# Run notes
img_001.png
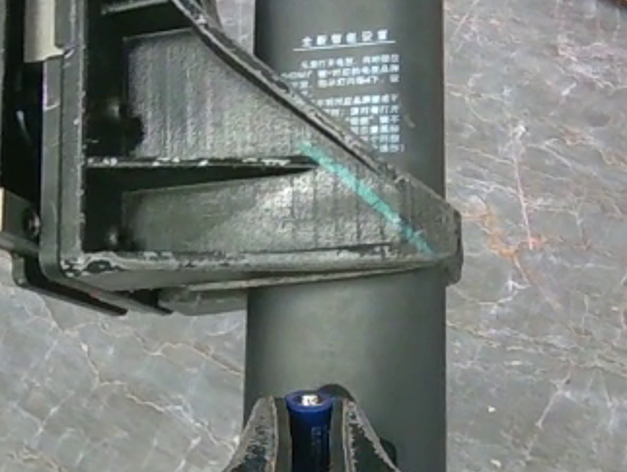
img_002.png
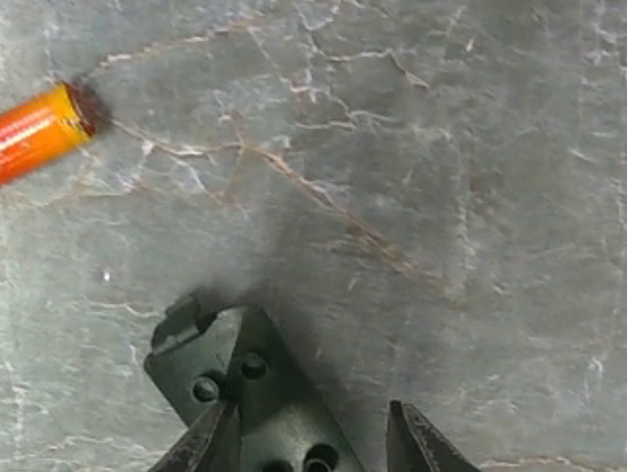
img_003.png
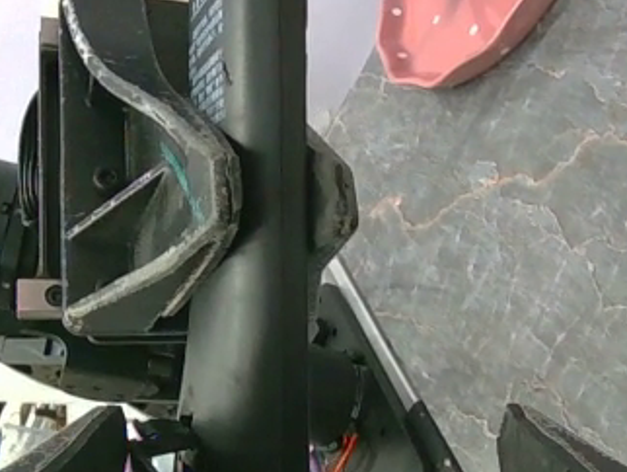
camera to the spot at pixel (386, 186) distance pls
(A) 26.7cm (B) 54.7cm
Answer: B
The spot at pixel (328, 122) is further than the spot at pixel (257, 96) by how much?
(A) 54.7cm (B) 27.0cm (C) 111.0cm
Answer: A
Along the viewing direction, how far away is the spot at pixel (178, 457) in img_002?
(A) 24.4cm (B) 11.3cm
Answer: B
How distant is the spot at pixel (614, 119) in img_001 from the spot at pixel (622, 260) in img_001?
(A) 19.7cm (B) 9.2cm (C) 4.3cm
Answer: B
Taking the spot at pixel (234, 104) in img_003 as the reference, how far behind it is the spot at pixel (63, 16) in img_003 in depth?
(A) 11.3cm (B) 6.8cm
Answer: B
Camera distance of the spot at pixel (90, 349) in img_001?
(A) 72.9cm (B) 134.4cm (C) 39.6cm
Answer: C
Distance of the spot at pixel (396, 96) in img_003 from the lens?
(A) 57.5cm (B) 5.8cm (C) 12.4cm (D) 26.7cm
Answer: A
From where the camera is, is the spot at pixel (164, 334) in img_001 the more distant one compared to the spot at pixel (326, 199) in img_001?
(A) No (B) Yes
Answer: B
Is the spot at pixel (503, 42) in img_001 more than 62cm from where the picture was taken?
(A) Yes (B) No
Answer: B
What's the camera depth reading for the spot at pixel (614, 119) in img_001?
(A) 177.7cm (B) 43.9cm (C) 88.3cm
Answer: B
